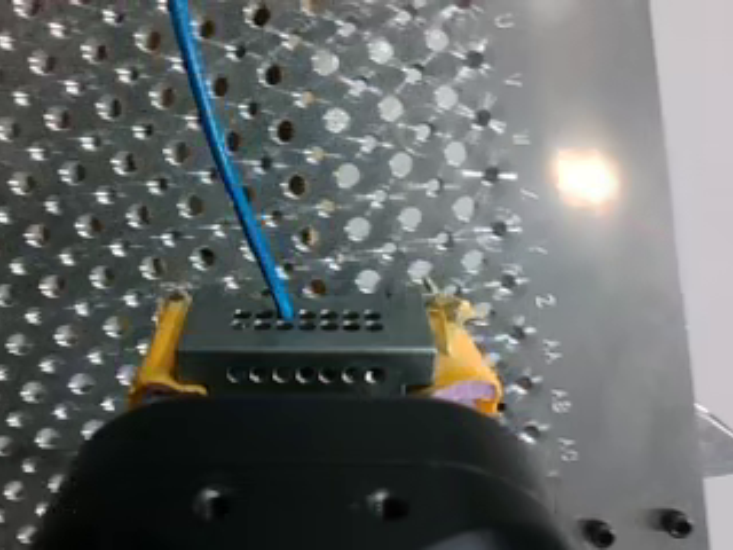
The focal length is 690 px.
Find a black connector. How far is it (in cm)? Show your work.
Pixel: (303, 358)
Opposite edges: (179, 340), (434, 343)
Span in the image = √((434 - 179)² + (343 - 340)²) = 255 px
Actual span ≈ 4.1 cm
Distance = focal length · actual span / span in the image = 690 · 4.1 / 255 = 11.1 cm
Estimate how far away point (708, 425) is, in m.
0.279
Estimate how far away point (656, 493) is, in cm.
28.4
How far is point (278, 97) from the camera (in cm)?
26.3
